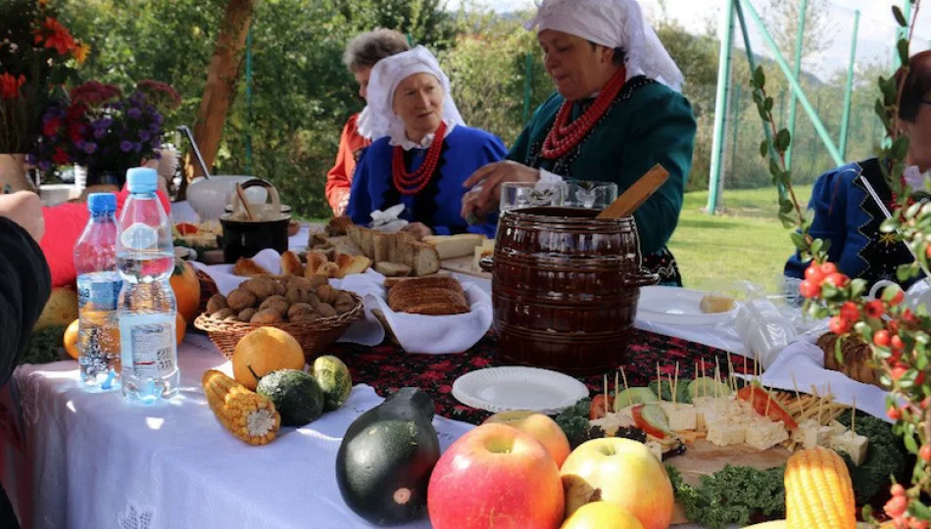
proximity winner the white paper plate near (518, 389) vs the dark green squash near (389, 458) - the dark green squash
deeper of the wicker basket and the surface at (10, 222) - the wicker basket
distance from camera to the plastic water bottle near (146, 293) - 157 cm
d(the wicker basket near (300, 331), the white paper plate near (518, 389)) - 32 cm
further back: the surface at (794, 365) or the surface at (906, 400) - the surface at (794, 365)
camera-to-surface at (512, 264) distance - 162 cm
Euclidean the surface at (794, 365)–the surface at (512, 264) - 40 cm
